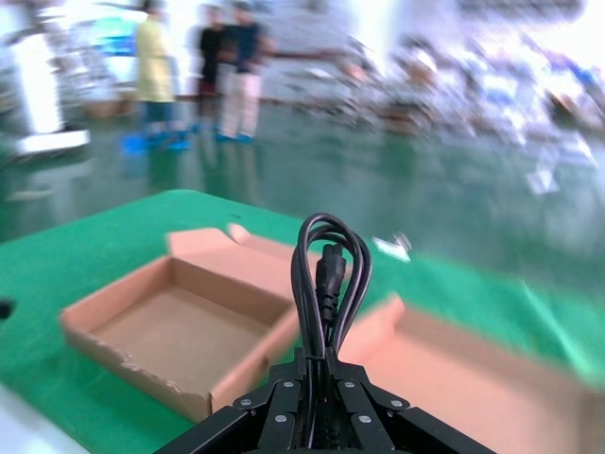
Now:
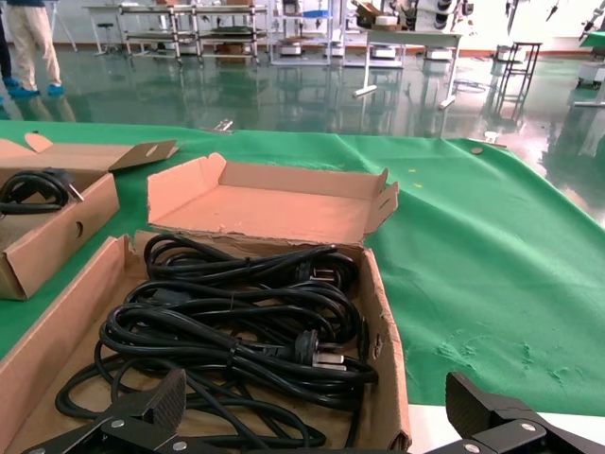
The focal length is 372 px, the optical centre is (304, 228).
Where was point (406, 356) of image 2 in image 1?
out of view
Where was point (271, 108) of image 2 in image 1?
[433, 187]
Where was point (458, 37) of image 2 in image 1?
out of view
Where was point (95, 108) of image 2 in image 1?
[270, 159]
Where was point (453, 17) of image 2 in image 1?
out of view
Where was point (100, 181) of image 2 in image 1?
[291, 316]
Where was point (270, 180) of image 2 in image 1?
[450, 344]
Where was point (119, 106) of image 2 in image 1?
[293, 162]
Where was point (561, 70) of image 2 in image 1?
out of view
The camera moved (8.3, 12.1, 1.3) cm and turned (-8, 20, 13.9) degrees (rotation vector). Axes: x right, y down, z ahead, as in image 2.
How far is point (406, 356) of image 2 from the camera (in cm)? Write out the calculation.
Same point in image 1: out of view, so can't triangulate
Depth: about 29.1 cm
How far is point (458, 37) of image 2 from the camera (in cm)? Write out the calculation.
Same point in image 1: out of view, so can't triangulate
Depth: about 278.0 cm
